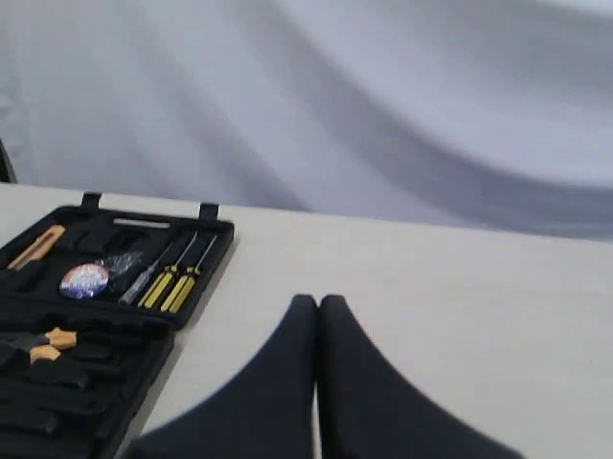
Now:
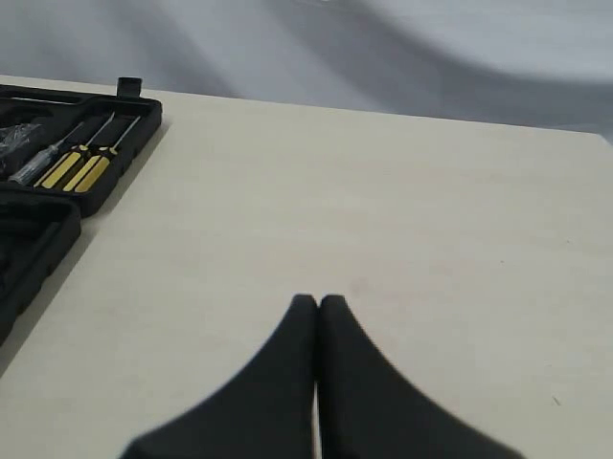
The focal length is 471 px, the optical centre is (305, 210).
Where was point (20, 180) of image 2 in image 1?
[128, 300]
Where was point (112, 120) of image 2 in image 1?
[195, 239]
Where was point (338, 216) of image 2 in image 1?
[382, 330]
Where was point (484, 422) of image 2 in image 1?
out of view
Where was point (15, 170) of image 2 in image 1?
[123, 290]
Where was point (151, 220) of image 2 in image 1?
[227, 333]
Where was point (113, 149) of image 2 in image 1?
[197, 269]
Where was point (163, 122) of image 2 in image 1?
[234, 238]
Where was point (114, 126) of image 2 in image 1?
[197, 246]
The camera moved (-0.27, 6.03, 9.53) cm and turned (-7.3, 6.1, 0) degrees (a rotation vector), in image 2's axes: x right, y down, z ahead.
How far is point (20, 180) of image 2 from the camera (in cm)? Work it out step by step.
Match in image 1: (128, 300)
Lens distortion: small
Without the rotation = (128, 300) rotated by (7.3, -6.1, 0) degrees = (72, 242)
Shift in y = 242 - 180 = 62 px
Pixels from centre = 242 - 210 = 32 px
Depth = (focal length · move down - pixels from centre · move ahead) / shift = (471 · 6.03 - 32 · 9.53) / 62 = (2840.13 - 304.96) / 62 = 2535.17 / 62 = 40.9 cm
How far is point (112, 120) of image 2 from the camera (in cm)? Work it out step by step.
Match in image 1: (195, 239)
Lens distortion: small
Without the rotation = (195, 239) rotated by (7.3, -6.1, 0) degrees = (140, 179)
Shift in y = 179 - 120 = 59 px
Pixels from centre = 179 - 210 = -31 px
Depth = (focal length · move down - pixels from centre · move ahead) / shift = (471 · 6.03 - (-31) · 9.53) / 59 = (2840.13 - (-295.43)) / 59 = 3135.56 / 59 = 53.1 cm
